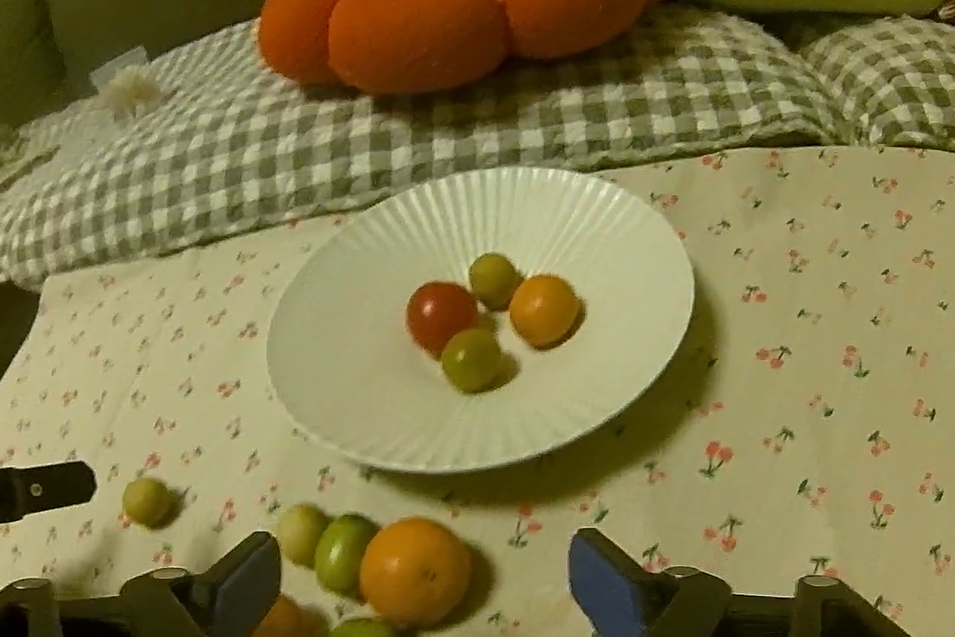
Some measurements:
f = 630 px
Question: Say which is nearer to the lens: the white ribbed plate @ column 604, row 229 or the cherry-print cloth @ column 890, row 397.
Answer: The cherry-print cloth.

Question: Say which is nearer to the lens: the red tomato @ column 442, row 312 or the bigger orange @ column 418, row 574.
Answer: The bigger orange.

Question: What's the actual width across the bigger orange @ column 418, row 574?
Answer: Approximately 4.1 centimeters.

